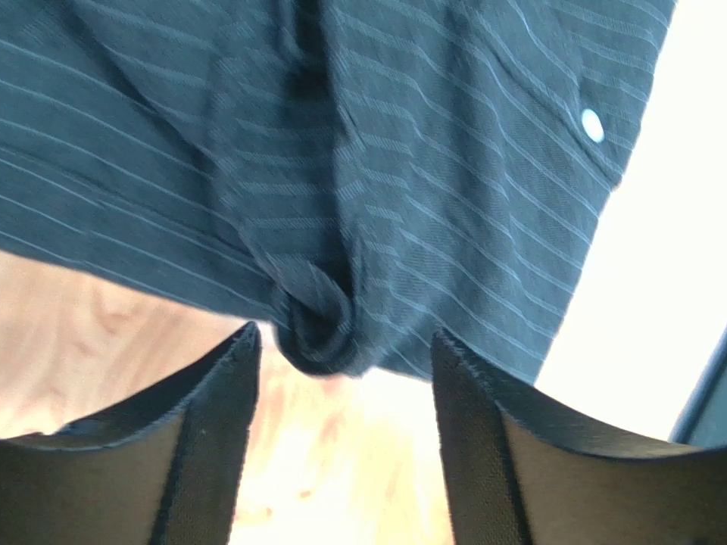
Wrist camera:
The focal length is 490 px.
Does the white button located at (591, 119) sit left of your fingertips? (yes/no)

no

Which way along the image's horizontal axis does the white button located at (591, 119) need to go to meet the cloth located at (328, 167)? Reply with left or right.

left

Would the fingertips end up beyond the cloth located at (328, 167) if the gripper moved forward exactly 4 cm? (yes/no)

no

